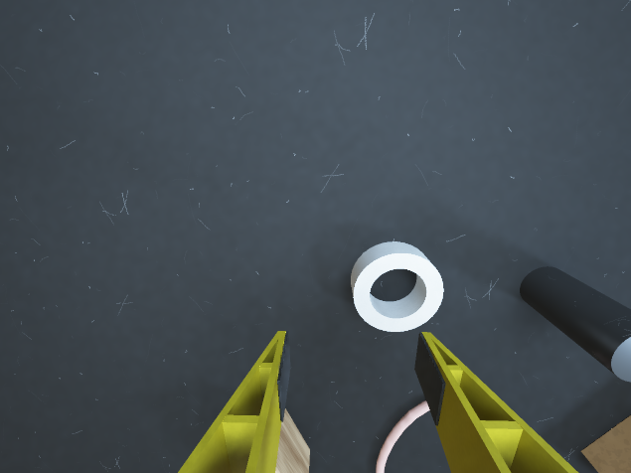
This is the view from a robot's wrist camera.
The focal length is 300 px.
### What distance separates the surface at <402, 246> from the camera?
172 mm.

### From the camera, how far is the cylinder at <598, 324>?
137 mm.

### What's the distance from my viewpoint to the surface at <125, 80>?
156 mm.

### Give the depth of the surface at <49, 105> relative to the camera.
161 mm.

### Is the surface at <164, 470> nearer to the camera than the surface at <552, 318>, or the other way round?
The surface at <552, 318>.

